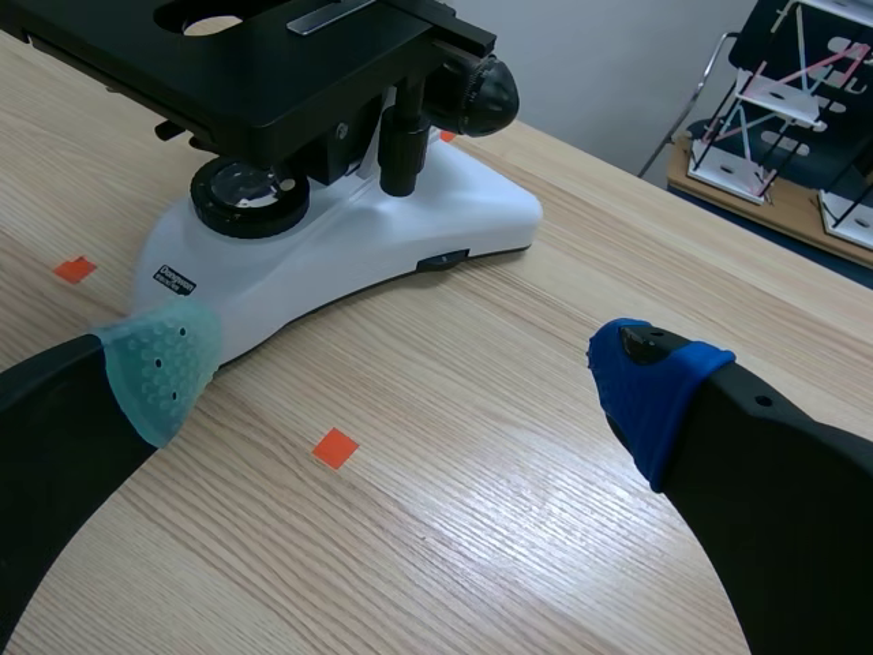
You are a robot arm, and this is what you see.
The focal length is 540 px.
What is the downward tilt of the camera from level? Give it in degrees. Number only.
53

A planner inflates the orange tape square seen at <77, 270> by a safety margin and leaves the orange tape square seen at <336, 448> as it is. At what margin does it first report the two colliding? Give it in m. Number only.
0.194

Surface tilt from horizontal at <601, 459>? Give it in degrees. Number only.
0

